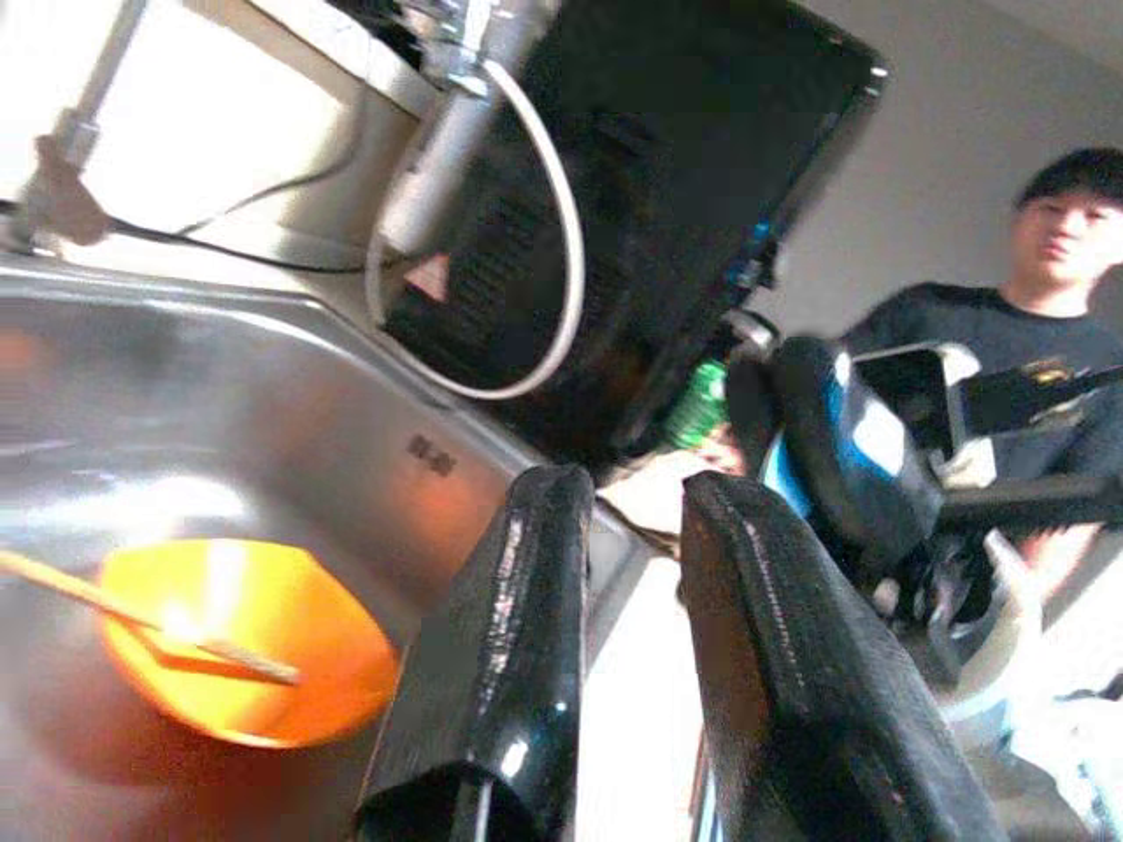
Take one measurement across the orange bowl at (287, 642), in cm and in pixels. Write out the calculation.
Actual size ≈ 18.2 cm
Edges: (106, 642), (390, 642)
Size in the image = 390 - 106 = 284 px
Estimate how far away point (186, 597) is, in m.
0.485
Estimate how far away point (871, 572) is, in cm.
17.4
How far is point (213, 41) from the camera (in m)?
0.529
